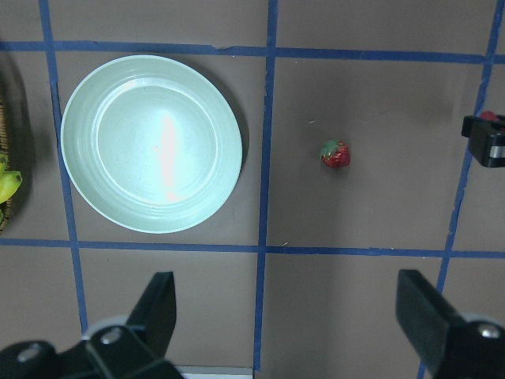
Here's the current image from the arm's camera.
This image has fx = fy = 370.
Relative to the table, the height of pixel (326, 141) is 0.0 centimeters.
